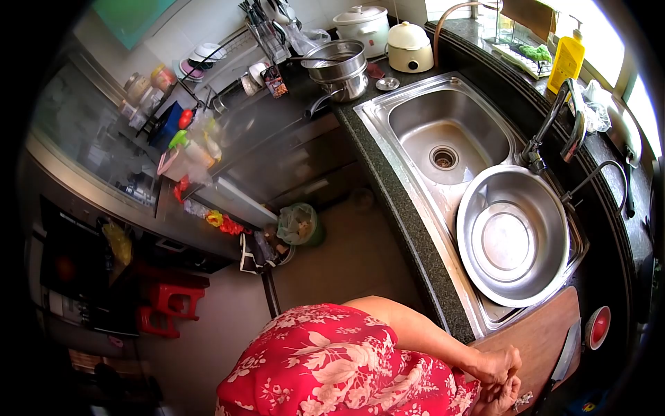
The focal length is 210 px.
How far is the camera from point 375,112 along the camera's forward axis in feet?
2.099

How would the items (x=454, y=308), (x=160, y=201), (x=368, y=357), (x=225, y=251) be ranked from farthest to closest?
(x=225, y=251) > (x=160, y=201) > (x=454, y=308) > (x=368, y=357)

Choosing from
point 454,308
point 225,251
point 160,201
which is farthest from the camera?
point 225,251

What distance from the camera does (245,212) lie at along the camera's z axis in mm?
1363

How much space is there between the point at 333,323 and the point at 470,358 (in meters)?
0.233

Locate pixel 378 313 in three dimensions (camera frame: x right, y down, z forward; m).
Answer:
(0.048, 0.140, 0.261)

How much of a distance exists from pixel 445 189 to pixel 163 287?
6.535 ft

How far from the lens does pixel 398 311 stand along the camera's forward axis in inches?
11.22

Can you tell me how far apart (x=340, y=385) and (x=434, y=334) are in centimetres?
23.3

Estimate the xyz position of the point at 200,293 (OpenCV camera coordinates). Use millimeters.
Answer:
(-1294, 762, 1510)

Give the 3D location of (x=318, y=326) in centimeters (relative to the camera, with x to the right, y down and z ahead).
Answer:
(-2.3, 10.5, 17.1)

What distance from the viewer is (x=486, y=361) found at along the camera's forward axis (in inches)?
8.01

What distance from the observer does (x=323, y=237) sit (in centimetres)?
134.9

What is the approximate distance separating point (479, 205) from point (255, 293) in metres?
1.495

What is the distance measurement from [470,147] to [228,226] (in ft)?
4.304

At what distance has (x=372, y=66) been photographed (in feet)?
2.278

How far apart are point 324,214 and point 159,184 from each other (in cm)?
101.9

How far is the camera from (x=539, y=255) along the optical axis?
0.385m

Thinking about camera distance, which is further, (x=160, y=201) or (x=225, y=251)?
(x=225, y=251)

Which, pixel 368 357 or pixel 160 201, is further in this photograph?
pixel 160 201

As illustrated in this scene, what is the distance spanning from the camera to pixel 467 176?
0.669 meters

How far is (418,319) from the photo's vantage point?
27.9 centimetres
